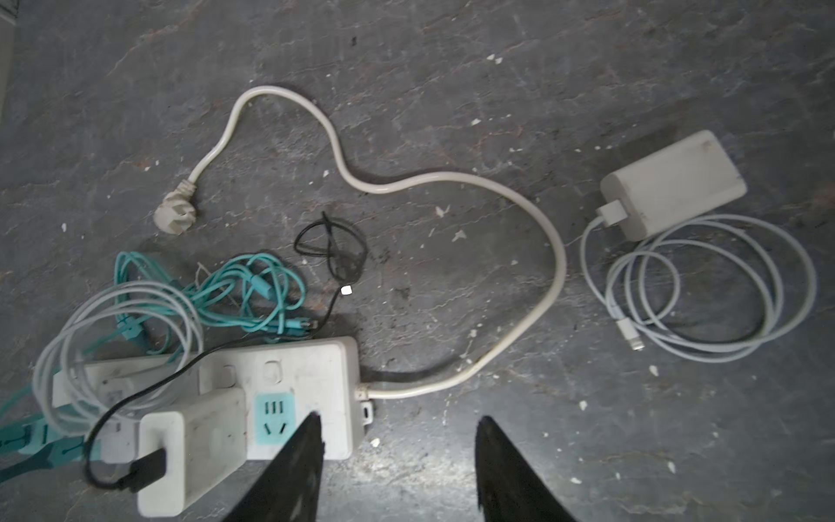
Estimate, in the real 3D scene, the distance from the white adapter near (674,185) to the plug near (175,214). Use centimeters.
39.5cm

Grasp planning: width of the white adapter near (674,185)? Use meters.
0.044m

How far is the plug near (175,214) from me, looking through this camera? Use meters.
0.276m

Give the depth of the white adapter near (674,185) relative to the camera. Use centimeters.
18.4cm

